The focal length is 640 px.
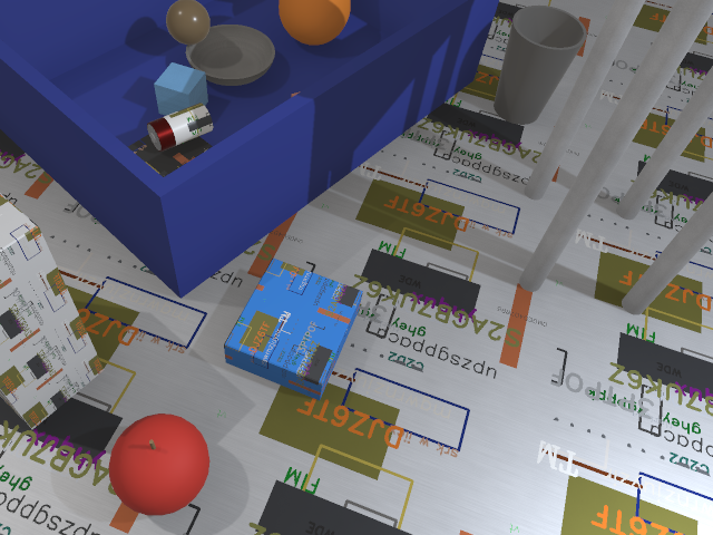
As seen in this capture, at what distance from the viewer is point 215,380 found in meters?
0.464

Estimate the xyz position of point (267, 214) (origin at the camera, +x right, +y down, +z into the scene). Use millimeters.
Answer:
(-73, -44, 527)

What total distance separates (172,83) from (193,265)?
8.06 inches

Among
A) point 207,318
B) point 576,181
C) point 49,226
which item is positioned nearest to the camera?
point 576,181

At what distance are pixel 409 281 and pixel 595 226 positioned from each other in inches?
7.42

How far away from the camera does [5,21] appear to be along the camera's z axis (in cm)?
55.3

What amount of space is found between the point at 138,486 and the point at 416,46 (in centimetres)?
40.4

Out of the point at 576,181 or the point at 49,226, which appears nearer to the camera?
the point at 576,181

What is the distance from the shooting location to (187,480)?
0.377 m

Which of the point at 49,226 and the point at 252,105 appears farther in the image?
the point at 252,105

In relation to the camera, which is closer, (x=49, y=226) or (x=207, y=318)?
(x=207, y=318)

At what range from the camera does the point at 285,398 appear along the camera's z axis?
1.517ft

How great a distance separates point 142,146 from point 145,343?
7.07 inches

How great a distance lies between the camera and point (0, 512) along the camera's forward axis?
0.395 m

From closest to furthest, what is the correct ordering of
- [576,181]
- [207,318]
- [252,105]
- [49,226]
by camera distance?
[576,181]
[207,318]
[49,226]
[252,105]

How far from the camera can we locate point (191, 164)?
0.423 metres

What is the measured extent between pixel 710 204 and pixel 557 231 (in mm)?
98

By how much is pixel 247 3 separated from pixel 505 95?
0.315m

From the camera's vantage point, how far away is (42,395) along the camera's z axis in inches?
16.26

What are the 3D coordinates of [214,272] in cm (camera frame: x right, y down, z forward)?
(-11.5, 0.4, 51.6)

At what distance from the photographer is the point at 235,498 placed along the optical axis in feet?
1.371

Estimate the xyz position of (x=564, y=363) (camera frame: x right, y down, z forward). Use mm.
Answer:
(160, 75, 507)

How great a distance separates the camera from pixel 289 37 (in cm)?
70.5
